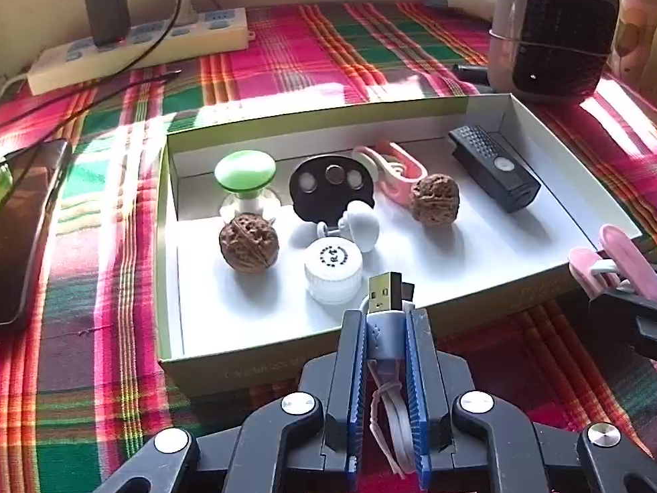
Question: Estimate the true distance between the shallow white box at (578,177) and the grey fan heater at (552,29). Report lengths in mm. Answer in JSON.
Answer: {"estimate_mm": 144}

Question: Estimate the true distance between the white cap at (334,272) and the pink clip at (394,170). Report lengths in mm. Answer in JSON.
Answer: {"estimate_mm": 83}

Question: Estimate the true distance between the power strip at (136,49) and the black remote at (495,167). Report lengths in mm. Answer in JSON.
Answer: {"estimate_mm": 355}

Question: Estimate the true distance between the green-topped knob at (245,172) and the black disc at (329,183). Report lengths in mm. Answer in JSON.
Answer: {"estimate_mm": 45}

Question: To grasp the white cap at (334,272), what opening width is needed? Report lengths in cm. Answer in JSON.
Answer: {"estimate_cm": 2.6}

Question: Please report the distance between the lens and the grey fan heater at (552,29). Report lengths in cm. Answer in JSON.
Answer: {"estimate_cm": 29.8}

